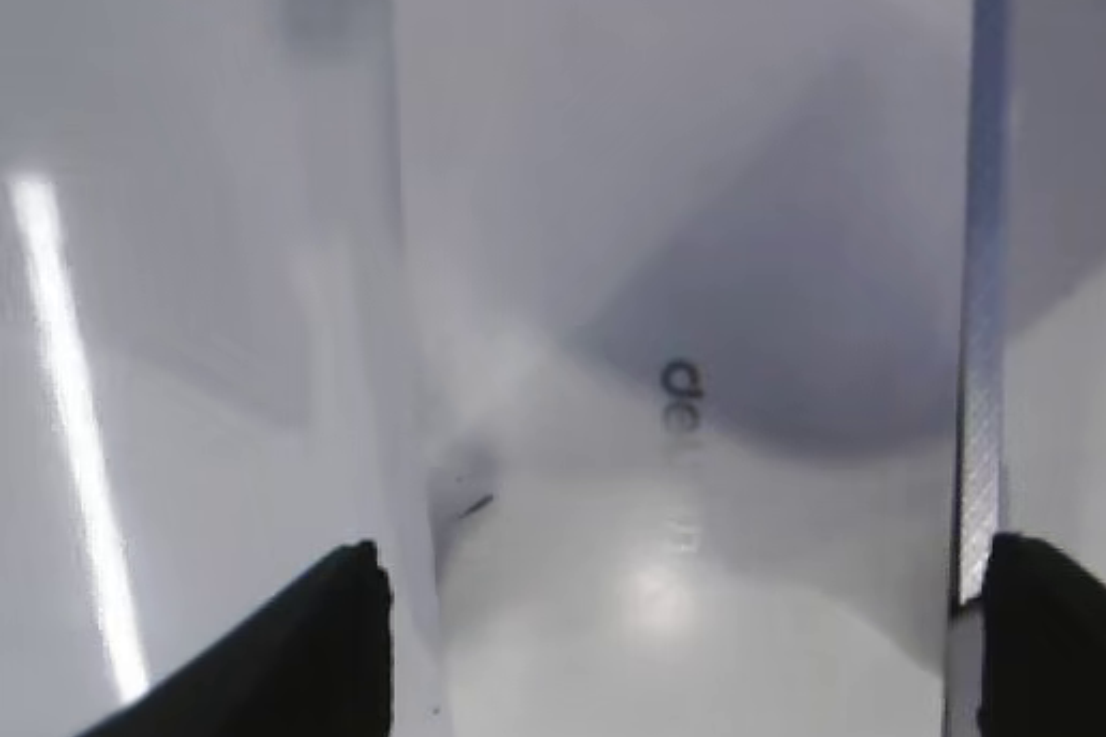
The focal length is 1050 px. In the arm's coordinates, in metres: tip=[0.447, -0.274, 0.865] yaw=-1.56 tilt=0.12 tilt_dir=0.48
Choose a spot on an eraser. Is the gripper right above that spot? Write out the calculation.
Eraser: pixel (686, 382)
Where the gripper would land: (681, 598)
Error right in the image: about 0.001 m
Error up in the image: about 0.026 m
Image right, in the arm's axes = (cos(yaw), sin(yaw)) = (cos(-1.56), sin(-1.56)) = (0.011, -1.000)
Image up, in the arm's axes = (-sin(yaw), cos(yaw)) = (1.000, 0.011)
Move = error right * image right + error up * image up = 0.001 * (0.011, -1.000) + 0.026 * (1.000, 0.011) = (0.026, -0.001) m
New position = tip + move = (0.447, -0.274) + (0.026, -0.001) = (0.473, -0.275) m
Distance to move = sqrt(0.026^2 + (-0.001)^2) = 0.026 m
Lined up (within 0.02 m)? 0.026 >= 0.02, so no
